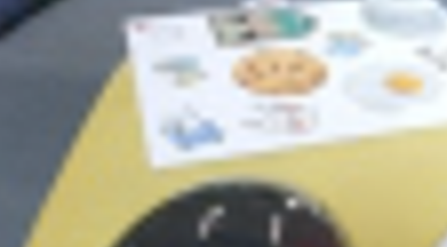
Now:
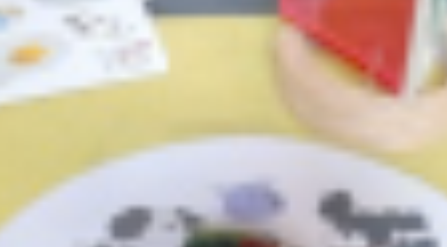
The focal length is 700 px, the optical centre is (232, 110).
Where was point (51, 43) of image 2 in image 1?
[420, 75]
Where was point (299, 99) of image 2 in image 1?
out of view
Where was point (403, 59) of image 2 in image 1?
out of view
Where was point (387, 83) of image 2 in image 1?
out of view
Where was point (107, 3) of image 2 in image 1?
out of view
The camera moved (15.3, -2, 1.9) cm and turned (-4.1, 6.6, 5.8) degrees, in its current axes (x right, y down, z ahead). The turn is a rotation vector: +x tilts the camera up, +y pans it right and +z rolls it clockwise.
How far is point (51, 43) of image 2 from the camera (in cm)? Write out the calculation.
Same point in image 1: (420, 75)
Lens distortion: too large to triangulate
Depth ≈ 36.8 cm
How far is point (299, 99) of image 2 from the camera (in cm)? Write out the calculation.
Same point in image 1: out of view, so can't triangulate
Depth ≈ 31.4 cm
